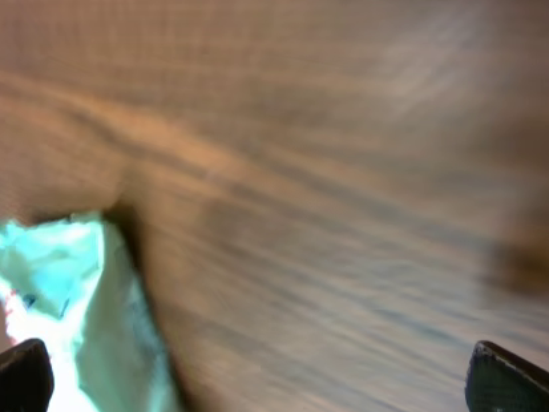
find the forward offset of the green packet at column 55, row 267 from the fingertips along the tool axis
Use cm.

6cm.

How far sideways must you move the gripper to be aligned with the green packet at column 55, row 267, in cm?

Left: 7cm.

